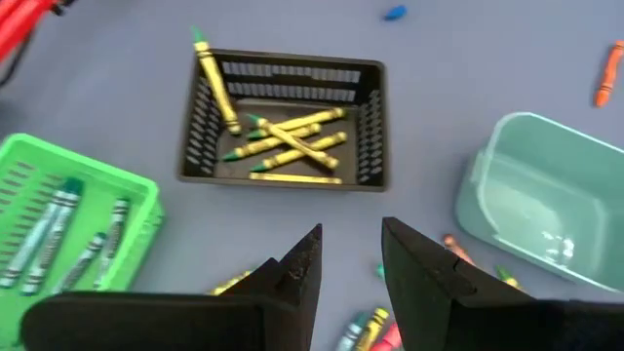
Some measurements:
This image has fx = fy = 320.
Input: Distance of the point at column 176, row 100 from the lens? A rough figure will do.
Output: About 29 cm.
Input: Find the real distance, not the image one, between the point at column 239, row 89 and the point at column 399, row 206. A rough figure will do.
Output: About 18 cm.
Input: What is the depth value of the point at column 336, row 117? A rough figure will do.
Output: About 29 cm.
